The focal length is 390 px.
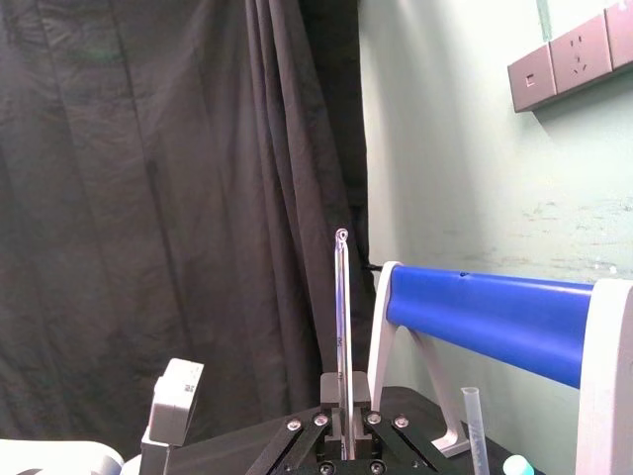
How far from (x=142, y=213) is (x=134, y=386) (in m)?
0.51

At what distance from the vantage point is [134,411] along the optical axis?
3.758ft

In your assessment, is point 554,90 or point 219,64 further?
point 219,64

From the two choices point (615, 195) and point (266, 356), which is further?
point (266, 356)

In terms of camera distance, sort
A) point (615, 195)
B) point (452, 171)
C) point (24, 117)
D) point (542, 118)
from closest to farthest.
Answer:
1. point (615, 195)
2. point (542, 118)
3. point (452, 171)
4. point (24, 117)

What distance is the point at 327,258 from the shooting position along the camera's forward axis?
0.89 meters

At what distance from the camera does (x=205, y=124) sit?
114.0 cm

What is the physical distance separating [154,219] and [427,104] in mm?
820

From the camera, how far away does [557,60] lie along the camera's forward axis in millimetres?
606

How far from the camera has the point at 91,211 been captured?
1.11m

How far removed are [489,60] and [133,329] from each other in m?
1.14

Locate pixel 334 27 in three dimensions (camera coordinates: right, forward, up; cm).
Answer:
(4.3, 114.4, 64.1)

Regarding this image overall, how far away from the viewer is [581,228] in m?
0.65

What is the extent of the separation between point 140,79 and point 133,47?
95mm

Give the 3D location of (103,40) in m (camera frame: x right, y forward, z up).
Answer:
(-0.617, 1.097, 0.580)

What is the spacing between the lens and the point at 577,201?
65.3 centimetres

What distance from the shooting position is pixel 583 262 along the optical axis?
0.66 metres

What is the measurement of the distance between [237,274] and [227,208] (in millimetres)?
199

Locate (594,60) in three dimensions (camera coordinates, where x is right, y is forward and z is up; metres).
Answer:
(0.394, 0.554, 0.263)

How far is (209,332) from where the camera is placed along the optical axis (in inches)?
45.82

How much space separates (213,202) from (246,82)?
365 millimetres

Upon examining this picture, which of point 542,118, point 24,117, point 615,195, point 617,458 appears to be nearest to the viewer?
point 617,458

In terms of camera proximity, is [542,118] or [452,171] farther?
[452,171]
